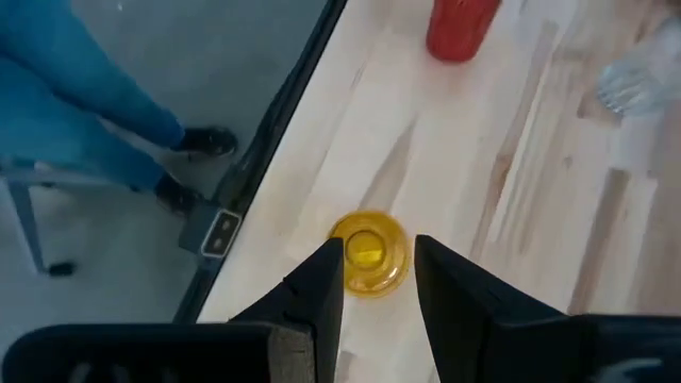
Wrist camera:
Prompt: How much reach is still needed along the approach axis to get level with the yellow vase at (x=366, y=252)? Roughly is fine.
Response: About 4 in, forward only.

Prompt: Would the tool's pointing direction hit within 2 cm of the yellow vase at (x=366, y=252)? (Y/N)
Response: N

